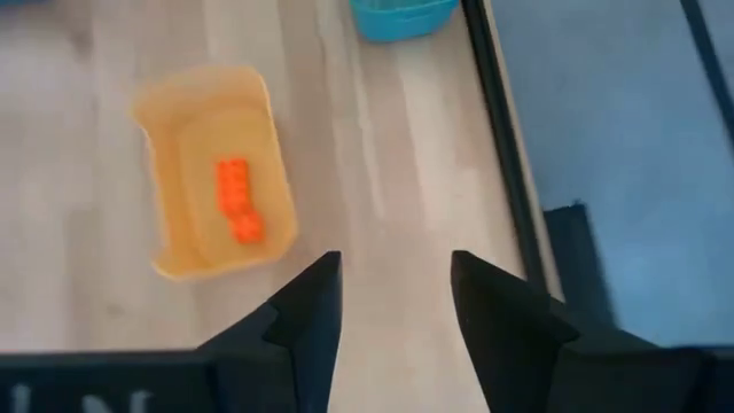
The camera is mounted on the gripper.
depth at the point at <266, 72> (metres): 0.47
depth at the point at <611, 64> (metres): 1.41
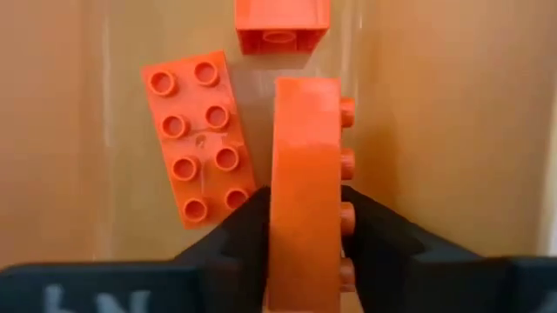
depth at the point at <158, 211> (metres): 0.13
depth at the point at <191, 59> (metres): 0.10
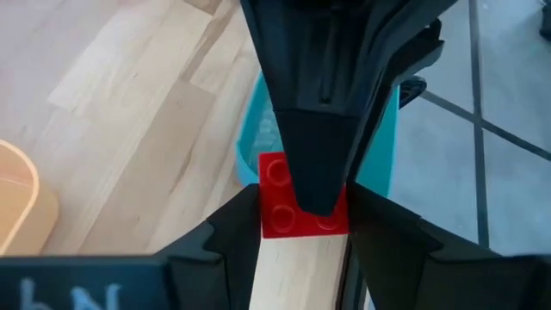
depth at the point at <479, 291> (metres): 0.05
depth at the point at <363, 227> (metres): 0.09
